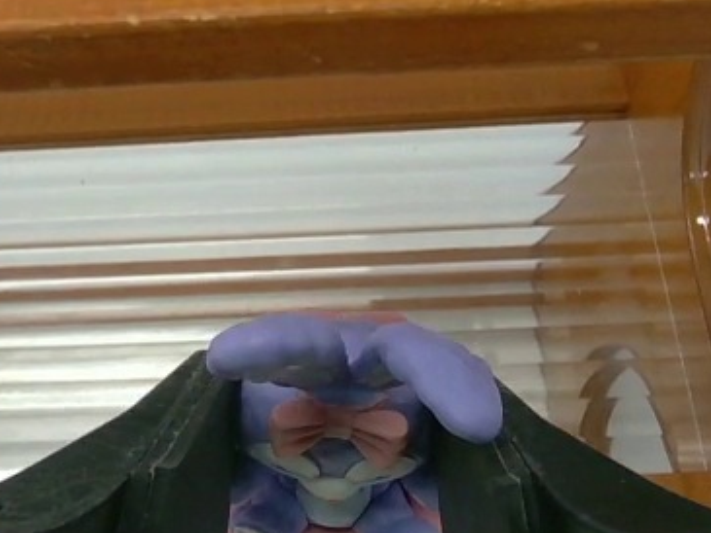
Prompt: Which has more distance from the camera: pixel (x=80, y=183) or pixel (x=511, y=104)?
Response: pixel (x=80, y=183)

Prompt: What's the distance to pixel (x=61, y=69) from the camera position? [cm] Leave out the unit.
Response: 7.5

Prompt: the depth at pixel (x=256, y=18)? [cm] Leave out the unit.
Response: 7.1

